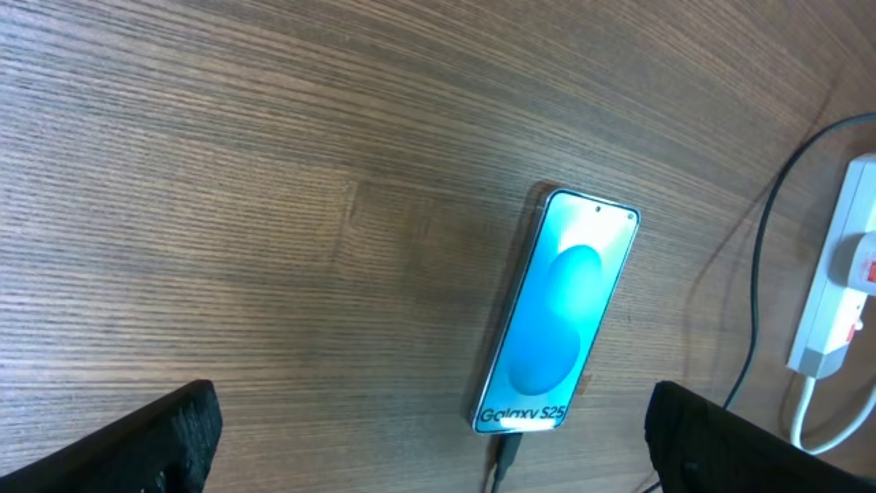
**Question:** If the phone were moved slightly rightward in the frame, would it get farther from the white adapter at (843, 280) in the image?
**Answer:** No.

**Question:** If a photographer sorted just the phone and the white adapter into near and far layers, would the phone go in the foreground or the background?
**Answer:** The foreground.

**Question:** Coming at the white adapter from the same side as the phone: is that the left or right in the camera image?
**Answer:** Left.

**Question:** Does the white adapter miss out on being the more distant of it and the phone from the lens?
**Answer:** No.

